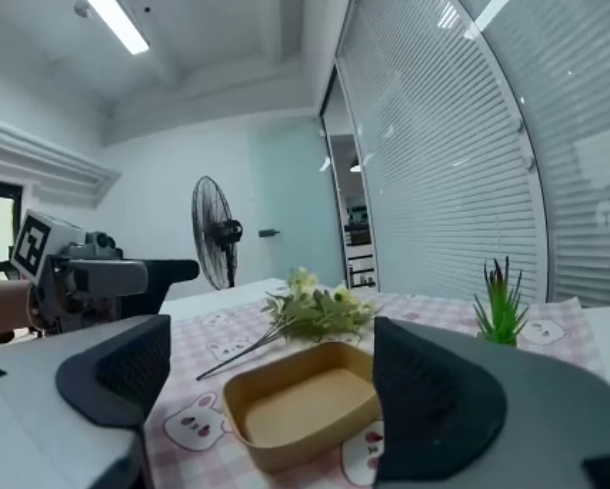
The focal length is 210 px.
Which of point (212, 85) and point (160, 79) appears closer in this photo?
point (160, 79)

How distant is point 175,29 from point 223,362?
310.8cm

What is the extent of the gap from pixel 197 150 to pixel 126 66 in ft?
5.251

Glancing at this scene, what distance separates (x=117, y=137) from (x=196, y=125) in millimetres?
1309

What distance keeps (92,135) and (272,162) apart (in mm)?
2652

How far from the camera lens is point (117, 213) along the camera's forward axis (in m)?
2.187

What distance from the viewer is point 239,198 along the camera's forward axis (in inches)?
91.30

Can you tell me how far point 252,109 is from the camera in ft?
7.639

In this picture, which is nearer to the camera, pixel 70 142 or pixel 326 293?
pixel 326 293

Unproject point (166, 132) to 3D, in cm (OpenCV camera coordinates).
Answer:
(-177.7, -144.6, 219.6)

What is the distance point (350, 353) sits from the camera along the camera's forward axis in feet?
0.920

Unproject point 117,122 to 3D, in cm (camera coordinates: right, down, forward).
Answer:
(-271.9, -176.2, 212.1)

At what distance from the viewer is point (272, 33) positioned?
181.0 centimetres

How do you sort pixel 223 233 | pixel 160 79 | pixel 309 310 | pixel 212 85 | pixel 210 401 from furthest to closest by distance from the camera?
1. pixel 212 85
2. pixel 160 79
3. pixel 223 233
4. pixel 309 310
5. pixel 210 401

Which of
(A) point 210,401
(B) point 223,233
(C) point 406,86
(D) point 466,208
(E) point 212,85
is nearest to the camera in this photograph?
(A) point 210,401

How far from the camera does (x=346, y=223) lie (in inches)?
96.30

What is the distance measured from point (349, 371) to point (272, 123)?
261.5 centimetres

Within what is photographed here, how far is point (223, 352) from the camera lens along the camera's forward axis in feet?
1.191

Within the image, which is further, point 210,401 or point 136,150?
point 136,150

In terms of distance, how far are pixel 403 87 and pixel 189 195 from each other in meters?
2.347

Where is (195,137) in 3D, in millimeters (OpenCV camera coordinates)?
(-1342, -1313, 2235)

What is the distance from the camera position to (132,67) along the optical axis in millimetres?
1662

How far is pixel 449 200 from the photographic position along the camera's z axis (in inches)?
29.97
